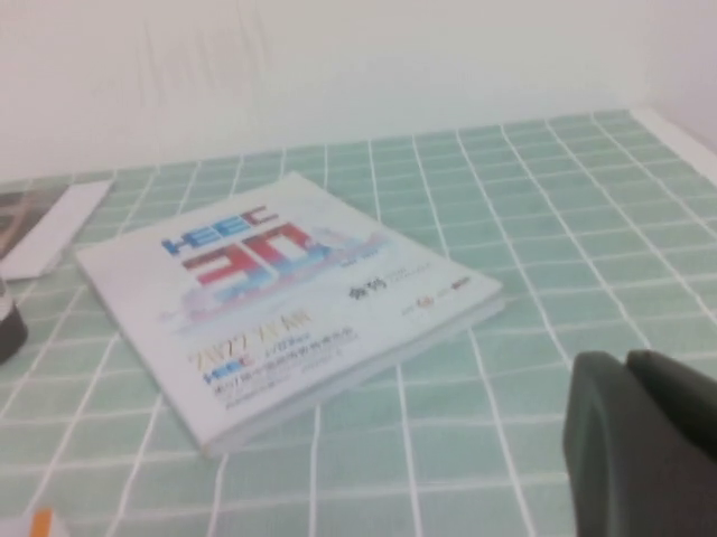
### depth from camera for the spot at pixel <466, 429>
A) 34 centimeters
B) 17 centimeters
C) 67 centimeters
A

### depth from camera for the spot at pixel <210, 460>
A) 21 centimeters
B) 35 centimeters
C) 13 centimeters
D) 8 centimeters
B

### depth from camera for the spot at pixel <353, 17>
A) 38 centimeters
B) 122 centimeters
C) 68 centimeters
C

